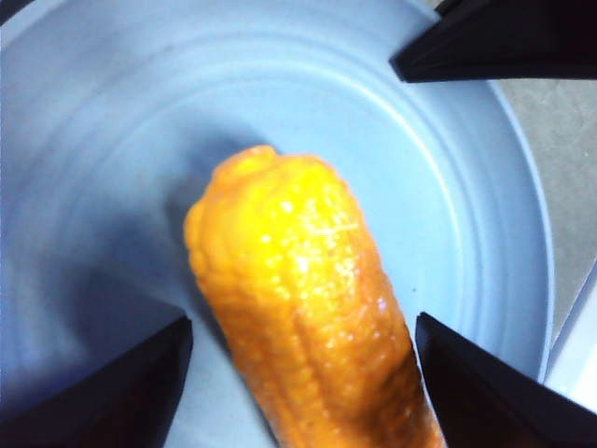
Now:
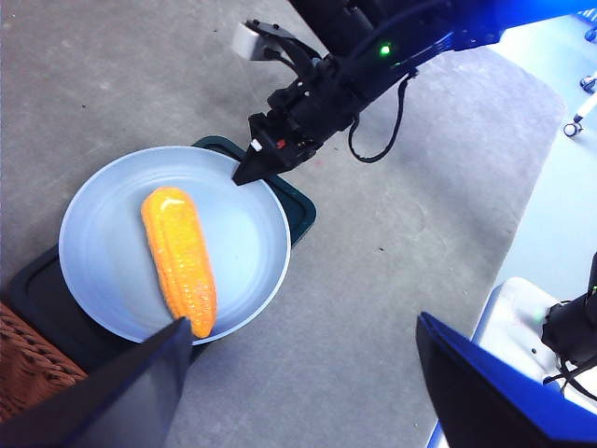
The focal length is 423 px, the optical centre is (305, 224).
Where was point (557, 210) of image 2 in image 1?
out of view
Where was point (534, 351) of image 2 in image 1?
out of view
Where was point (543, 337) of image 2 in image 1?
out of view
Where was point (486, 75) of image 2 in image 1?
out of view
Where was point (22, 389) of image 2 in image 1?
out of view
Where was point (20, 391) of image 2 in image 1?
out of view
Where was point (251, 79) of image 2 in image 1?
out of view
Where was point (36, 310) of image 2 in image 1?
out of view
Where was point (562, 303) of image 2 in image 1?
out of view
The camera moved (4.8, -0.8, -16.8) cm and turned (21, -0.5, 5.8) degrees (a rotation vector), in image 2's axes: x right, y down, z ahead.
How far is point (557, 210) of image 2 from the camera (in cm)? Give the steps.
Match in image 1: out of view, so can't triangulate
Estimated depth ≈ 183.5 cm
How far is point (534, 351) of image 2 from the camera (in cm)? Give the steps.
Match in image 1: out of view, so can't triangulate
Estimated depth ≈ 45.8 cm
